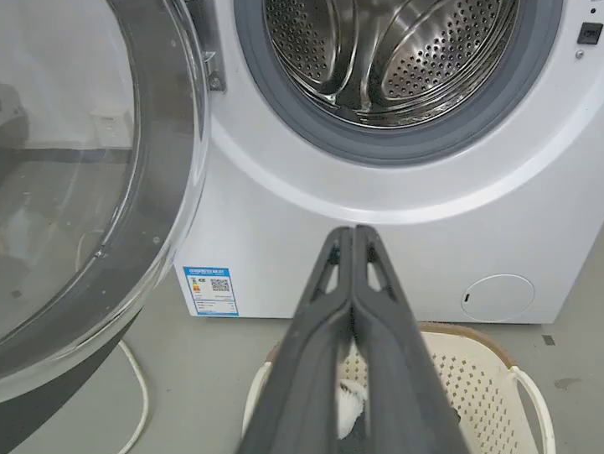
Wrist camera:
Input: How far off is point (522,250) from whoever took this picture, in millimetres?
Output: The camera is 540 mm from point (522,250).
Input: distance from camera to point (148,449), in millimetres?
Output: The camera is 571 mm from point (148,449).
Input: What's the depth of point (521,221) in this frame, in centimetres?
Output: 51.0 cm, roughly.
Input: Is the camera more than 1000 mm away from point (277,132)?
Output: no
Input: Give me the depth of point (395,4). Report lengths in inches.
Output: Estimated at 28.1 in.
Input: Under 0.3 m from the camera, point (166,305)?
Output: no
